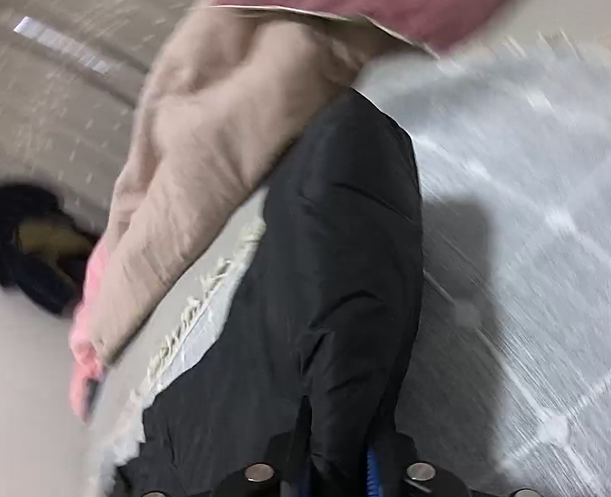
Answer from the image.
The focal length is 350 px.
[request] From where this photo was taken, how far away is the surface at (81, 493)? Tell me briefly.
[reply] Maybe 54.9 centimetres.
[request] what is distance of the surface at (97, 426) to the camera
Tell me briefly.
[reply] Looks like 61.7 centimetres.
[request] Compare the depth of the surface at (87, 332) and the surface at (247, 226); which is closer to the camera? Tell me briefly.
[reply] The surface at (247, 226) is in front.
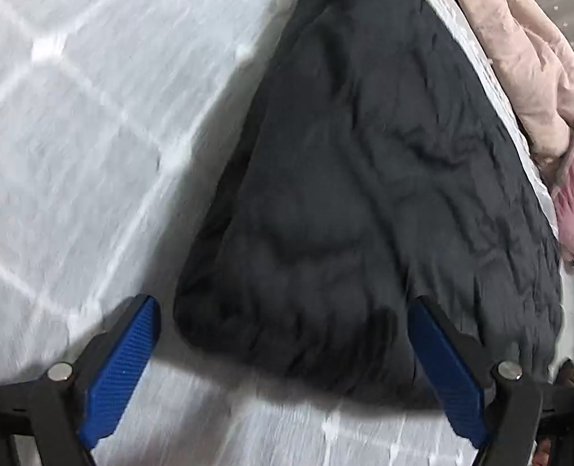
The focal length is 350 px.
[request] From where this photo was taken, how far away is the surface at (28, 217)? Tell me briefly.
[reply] Maybe 8.1 centimetres.
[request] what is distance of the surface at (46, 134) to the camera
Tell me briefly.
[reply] Looks like 8.6 centimetres.
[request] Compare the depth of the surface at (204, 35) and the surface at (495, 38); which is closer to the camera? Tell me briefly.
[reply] The surface at (204, 35) is in front.
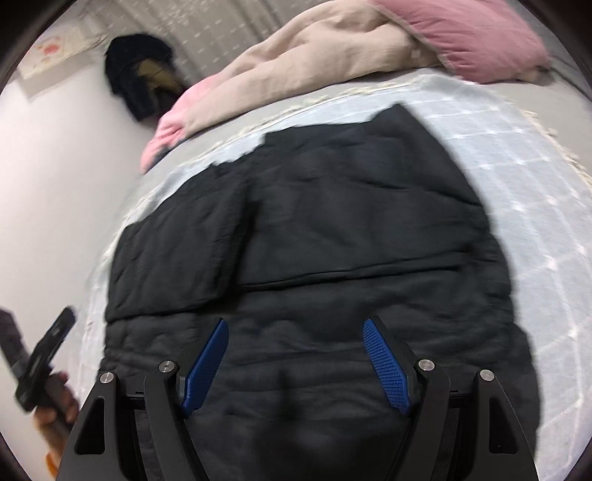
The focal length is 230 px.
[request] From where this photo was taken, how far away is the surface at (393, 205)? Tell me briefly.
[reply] Maybe 18.3 centimetres.
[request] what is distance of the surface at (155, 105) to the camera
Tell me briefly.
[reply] Looks like 131.8 centimetres.
